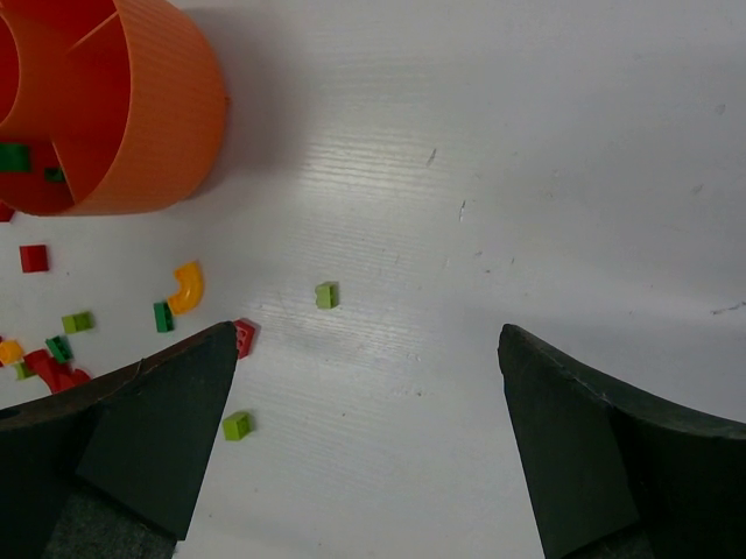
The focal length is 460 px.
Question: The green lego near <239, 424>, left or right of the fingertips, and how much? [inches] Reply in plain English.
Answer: For the fingers to line up with the green lego near <239, 424>, the hand should shift 4 in to the left.

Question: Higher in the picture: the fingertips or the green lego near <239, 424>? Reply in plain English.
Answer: The fingertips are higher in the picture.

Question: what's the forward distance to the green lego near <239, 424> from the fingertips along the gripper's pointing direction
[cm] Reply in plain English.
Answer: The gripper's remaining advance to be level with the green lego near <239, 424> is 5 cm.

